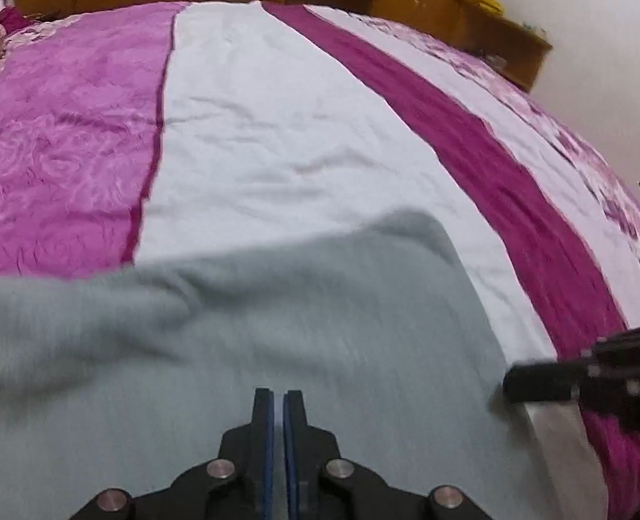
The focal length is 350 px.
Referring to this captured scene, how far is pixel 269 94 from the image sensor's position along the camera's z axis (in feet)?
1.248

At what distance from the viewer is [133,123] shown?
300mm

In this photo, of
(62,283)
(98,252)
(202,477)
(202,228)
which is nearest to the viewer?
(202,477)

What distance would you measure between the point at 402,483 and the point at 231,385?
89mm

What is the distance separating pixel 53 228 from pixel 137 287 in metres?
0.109

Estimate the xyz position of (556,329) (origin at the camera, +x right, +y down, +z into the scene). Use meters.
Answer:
(0.191, 0.046, 0.227)

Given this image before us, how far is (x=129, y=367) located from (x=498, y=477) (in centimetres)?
18.6

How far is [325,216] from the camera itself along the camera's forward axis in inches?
9.71

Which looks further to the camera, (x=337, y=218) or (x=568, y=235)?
(x=568, y=235)

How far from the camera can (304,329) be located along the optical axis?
164mm

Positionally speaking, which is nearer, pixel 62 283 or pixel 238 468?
pixel 238 468

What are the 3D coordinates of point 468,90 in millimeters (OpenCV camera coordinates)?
(314, -357, 617)

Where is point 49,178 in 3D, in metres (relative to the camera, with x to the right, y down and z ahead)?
(-0.225, -0.080, 0.226)

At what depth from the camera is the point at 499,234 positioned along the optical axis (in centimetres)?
28.7

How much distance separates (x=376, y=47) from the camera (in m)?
0.722

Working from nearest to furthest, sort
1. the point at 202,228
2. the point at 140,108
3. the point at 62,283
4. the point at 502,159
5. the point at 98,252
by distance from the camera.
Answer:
the point at 62,283 → the point at 98,252 → the point at 202,228 → the point at 140,108 → the point at 502,159

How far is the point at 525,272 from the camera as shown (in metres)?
0.259

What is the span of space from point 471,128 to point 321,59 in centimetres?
27.2

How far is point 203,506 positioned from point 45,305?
0.118 metres

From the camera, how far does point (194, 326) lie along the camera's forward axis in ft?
0.502

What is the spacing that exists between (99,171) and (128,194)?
2.08 inches

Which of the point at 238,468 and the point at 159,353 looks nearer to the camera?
the point at 238,468

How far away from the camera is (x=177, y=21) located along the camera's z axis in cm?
65.7
